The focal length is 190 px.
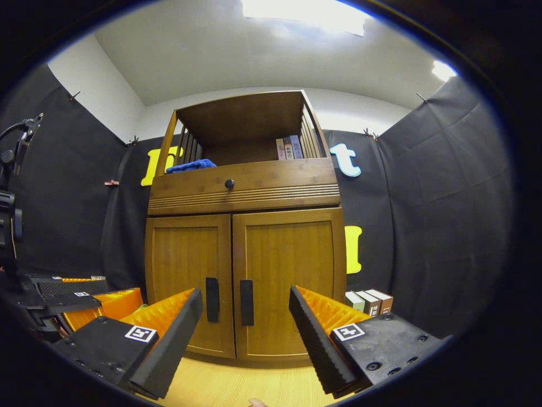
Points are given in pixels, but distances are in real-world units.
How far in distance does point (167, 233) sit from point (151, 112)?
6.768ft

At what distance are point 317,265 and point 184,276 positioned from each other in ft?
1.133

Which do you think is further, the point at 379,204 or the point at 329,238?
the point at 379,204

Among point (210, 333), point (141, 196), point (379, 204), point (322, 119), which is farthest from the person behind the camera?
point (322, 119)

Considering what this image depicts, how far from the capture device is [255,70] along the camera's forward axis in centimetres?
145.5

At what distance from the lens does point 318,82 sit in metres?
1.666

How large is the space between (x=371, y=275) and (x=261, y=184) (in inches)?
38.30

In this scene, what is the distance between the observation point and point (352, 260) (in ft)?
3.099

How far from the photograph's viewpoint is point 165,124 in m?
1.479

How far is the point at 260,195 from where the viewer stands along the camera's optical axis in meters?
0.459

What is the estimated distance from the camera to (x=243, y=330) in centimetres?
35.9

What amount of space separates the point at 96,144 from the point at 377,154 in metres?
1.930

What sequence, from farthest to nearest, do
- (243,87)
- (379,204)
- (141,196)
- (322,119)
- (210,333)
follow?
1. (243,87)
2. (322,119)
3. (379,204)
4. (141,196)
5. (210,333)

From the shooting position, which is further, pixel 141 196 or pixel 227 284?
pixel 141 196

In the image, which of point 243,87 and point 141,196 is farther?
point 243,87

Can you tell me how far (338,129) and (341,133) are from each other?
7.5 centimetres

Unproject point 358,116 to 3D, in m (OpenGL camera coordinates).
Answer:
(0.994, 1.061, -1.593)

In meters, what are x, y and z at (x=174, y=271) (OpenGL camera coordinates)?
(-0.260, -0.212, -0.412)

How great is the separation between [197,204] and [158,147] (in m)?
0.911

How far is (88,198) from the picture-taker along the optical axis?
634mm

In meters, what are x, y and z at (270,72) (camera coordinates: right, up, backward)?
(0.066, 1.632, -1.494)

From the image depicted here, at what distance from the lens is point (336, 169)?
106.9 centimetres

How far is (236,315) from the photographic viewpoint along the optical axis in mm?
374
